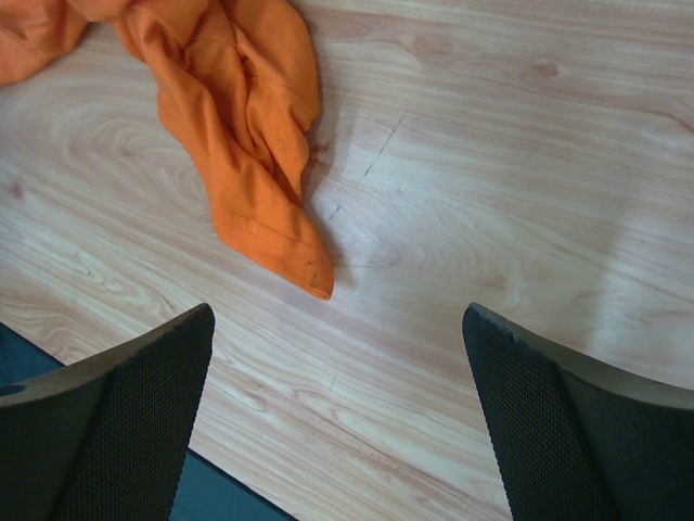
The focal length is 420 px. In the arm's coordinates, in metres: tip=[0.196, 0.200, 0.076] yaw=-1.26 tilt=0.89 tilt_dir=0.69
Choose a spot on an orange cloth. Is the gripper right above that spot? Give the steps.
Orange cloth: pixel (232, 64)
Where the gripper would land: (393, 293)
Offset right in the image: about -0.071 m
Offset up in the image: about 0.111 m
Image right, in the arm's axes = (cos(yaw), sin(yaw)) = (cos(-1.26), sin(-1.26)) = (0.306, -0.952)
Image up, in the arm's axes = (-sin(yaw), cos(yaw)) = (0.952, 0.306)
Move = offset right * image right + offset up * image up = -0.071 * (0.306, -0.952) + 0.111 * (0.952, 0.306) = (0.084, 0.102) m
New position = tip + move = (0.196, 0.200) + (0.084, 0.102) = (0.280, 0.302) m
Length of the move = sqrt(0.084^2 + 0.102^2) = 0.132 m
Lined up (within 0.02 m)? 0.132 >= 0.02, so no
